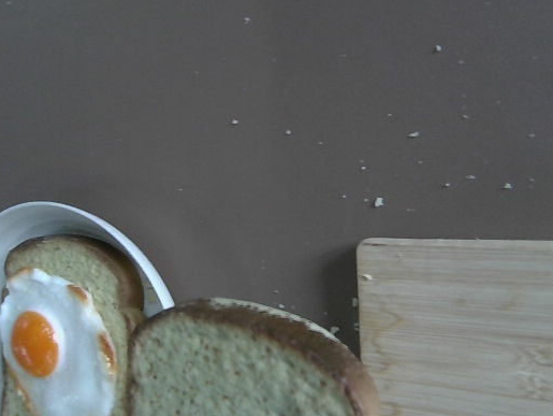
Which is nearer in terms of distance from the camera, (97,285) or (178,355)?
(178,355)

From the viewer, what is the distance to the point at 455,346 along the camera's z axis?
0.697ft

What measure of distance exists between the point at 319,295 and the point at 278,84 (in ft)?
0.371

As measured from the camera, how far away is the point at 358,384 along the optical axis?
154 millimetres

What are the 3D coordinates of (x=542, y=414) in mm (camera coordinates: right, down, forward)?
(108, 83, 200)

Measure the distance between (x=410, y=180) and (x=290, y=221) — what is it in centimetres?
6.6

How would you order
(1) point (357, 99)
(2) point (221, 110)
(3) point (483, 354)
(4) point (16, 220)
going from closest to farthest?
(3) point (483, 354), (1) point (357, 99), (2) point (221, 110), (4) point (16, 220)

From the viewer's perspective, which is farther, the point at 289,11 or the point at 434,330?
the point at 289,11

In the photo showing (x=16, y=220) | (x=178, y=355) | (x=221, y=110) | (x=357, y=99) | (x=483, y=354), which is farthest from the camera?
(x=16, y=220)

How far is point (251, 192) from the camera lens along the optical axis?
0.273 meters

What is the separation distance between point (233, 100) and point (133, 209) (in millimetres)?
94

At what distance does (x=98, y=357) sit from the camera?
0.283 m

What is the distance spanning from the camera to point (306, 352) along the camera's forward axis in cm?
16.1

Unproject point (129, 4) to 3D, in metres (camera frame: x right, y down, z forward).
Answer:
(-0.090, -0.124, 0.302)

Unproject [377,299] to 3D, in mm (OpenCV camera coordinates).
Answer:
(46, 42, 226)

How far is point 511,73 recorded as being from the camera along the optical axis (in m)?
0.217

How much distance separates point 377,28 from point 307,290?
5.35 inches

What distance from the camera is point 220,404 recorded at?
17.8 centimetres

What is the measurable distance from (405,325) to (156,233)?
15.7 centimetres

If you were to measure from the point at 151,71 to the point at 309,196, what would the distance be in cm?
12.5

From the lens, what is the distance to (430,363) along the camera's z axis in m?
0.217

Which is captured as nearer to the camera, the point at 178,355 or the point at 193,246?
the point at 178,355

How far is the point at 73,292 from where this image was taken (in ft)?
0.955
